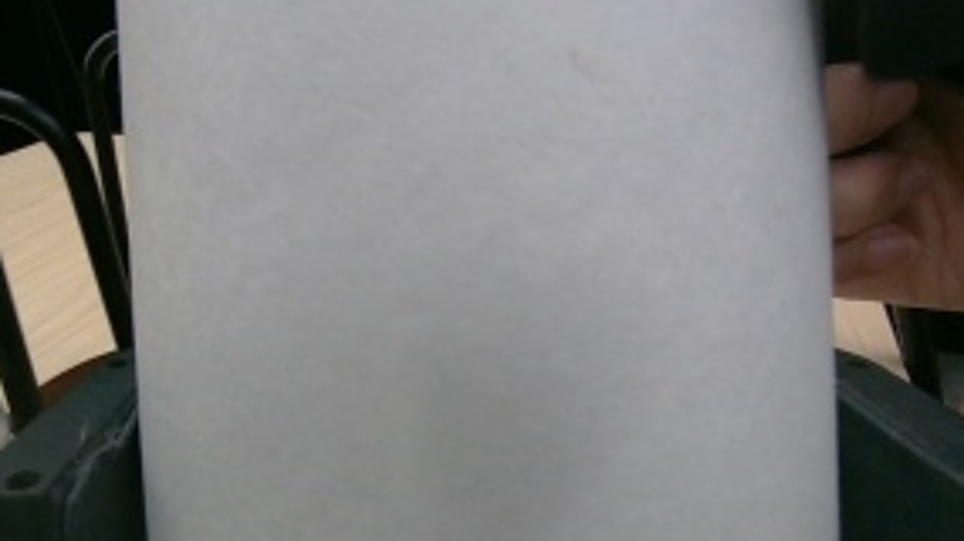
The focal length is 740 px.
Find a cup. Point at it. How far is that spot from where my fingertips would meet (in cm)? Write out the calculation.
Where the fingertips would meet: pixel (473, 373), depth ≈ 11.2 cm
Cup: pixel (468, 333), depth ≈ 5.6 cm
Ahead = object depth - fingertip depth = 5.6 - 11.2 = -5.6 cm
Right of the fingertips ≈ -0.6 cm
Down from the fingertips ≈ -0.6 cm
Straight-line distance = √(ahead² + right² + down²) = √((-5.6)² + (-0.6)² + (-0.6)²) = 5.7 cm
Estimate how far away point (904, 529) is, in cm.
7.0
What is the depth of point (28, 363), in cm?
14.9
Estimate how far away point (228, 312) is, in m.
0.062
